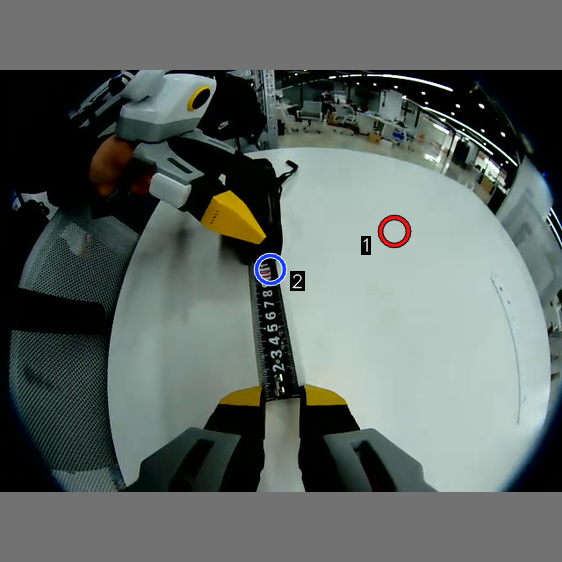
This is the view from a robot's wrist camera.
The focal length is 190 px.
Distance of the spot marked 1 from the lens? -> I'd say 19.8 cm.
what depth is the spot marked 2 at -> The camera is 16.3 cm from the spot marked 2.
